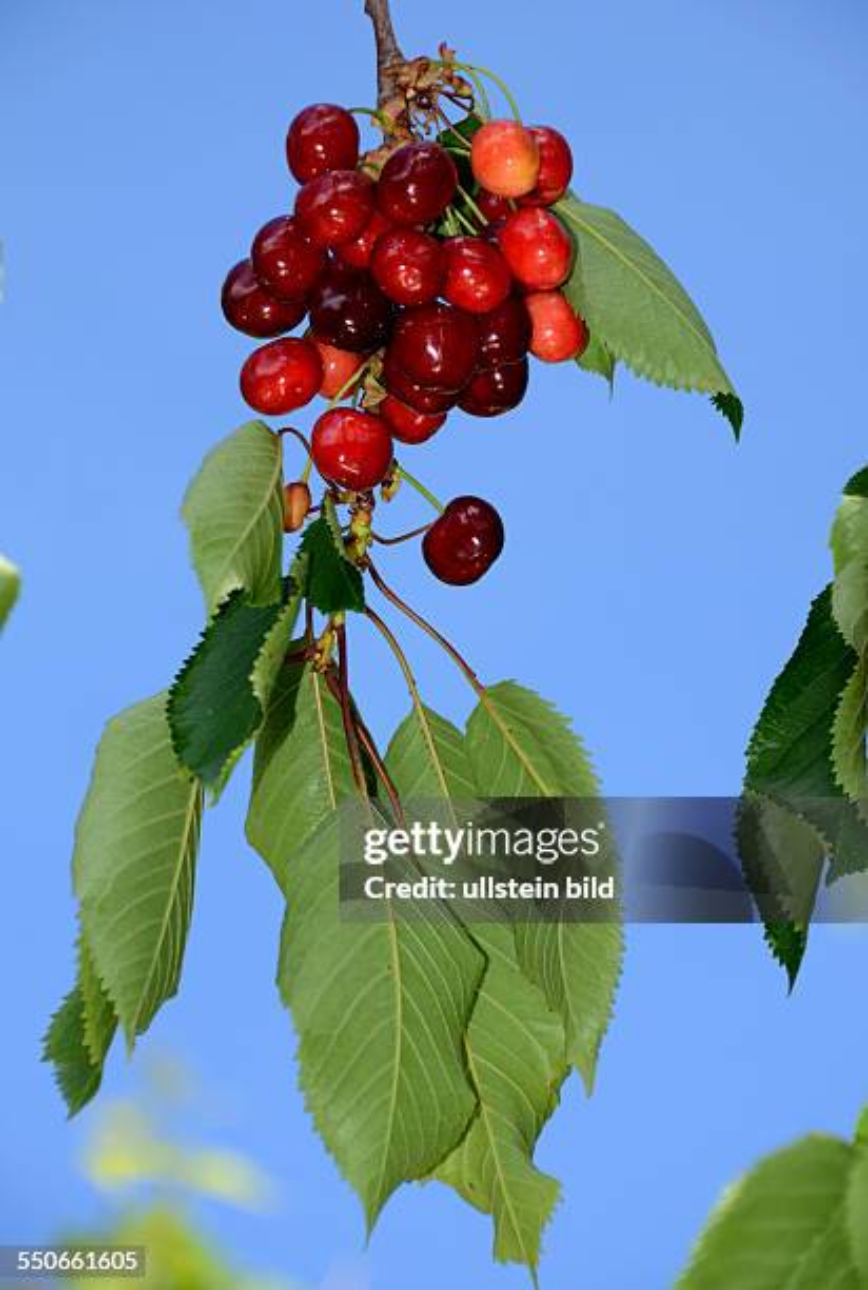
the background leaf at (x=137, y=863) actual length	8.2 centimeters
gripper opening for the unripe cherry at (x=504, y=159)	2.0 centimeters
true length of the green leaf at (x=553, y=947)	10.5 centimeters
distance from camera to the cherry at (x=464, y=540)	66.4 centimeters
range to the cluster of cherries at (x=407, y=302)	63.2 centimeters
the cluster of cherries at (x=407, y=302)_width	8.7 centimeters
